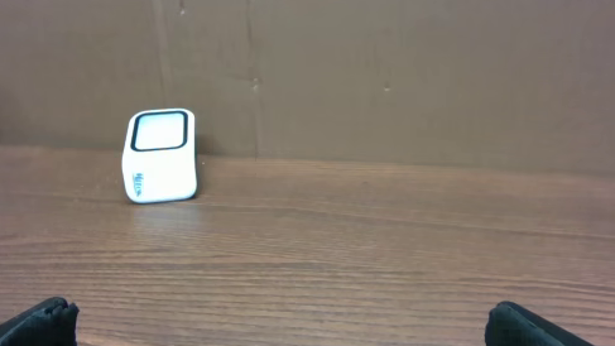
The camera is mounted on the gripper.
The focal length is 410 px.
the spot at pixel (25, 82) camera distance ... 0.674 meters
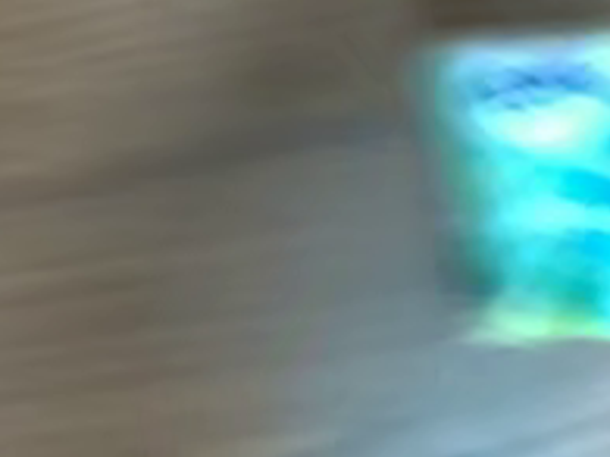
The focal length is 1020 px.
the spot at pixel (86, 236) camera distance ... 0.282 meters
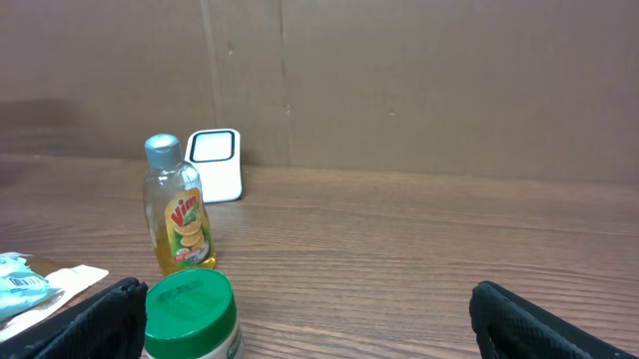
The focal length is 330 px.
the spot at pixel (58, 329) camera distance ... 0.064 meters
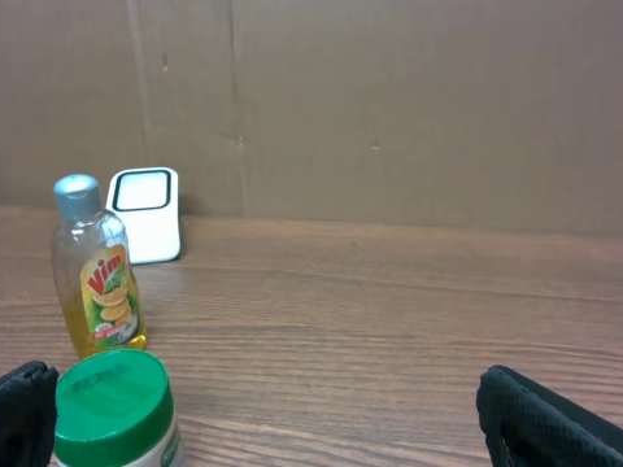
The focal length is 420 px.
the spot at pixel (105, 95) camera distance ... 0.600 meters
